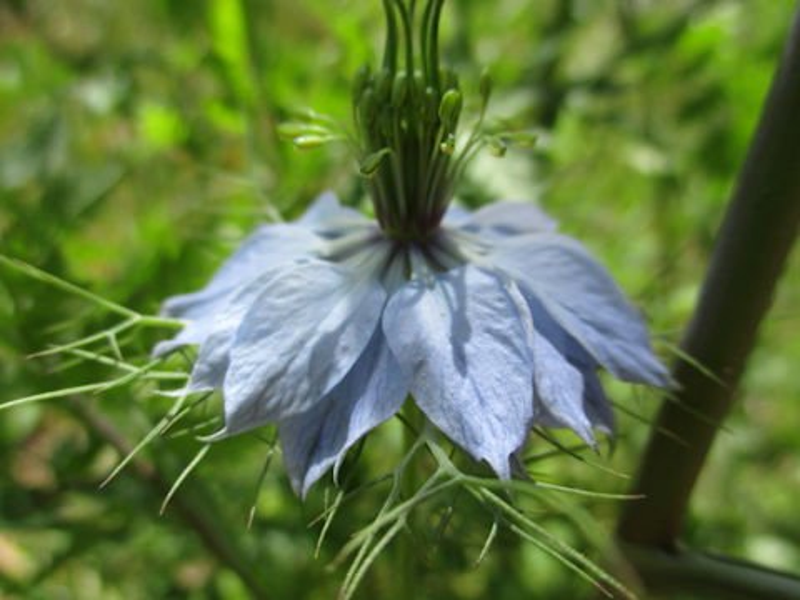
The distance between the lens and the nigella damascena flower at (412, 334) is 10 centimeters.
The petal with veins at (465, 359) lies at roughly 9 centimeters from the camera.
Point (339, 294) has a depth from the camera of 10 centimeters.
The depth of point (444, 179) is 11 centimeters.
The range from the camera to point (385, 374) is 10 centimeters.
The range from the camera to point (734, 309) is 11 centimeters.
The vector from point (444, 179) to the nigella damascena flower at (412, 334) has a length of 2 centimeters.
